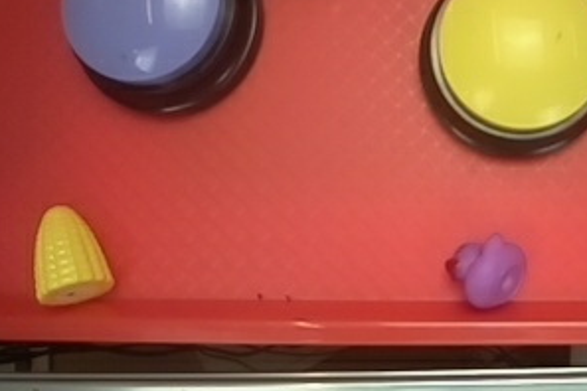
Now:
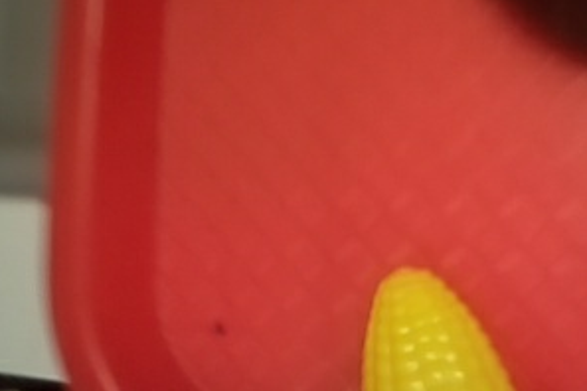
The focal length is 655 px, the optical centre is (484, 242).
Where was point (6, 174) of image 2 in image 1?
out of view
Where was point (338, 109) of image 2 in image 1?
[35, 141]
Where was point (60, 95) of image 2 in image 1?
out of view
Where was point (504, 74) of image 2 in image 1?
[104, 122]
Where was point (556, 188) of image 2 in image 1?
[126, 169]
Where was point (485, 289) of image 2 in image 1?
[98, 215]
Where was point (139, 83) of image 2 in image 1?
out of view
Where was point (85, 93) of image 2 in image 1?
out of view
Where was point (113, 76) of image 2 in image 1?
out of view
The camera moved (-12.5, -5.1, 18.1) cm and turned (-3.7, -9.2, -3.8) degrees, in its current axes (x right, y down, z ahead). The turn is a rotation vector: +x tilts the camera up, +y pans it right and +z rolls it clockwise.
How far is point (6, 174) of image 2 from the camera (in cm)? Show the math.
Same point in image 1: out of view, so can't triangulate
Depth ≈ 15.0 cm
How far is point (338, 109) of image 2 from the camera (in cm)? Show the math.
Same point in image 1: (35, 141)
Lens distortion: too large to triangulate
Depth ≈ 13.4 cm
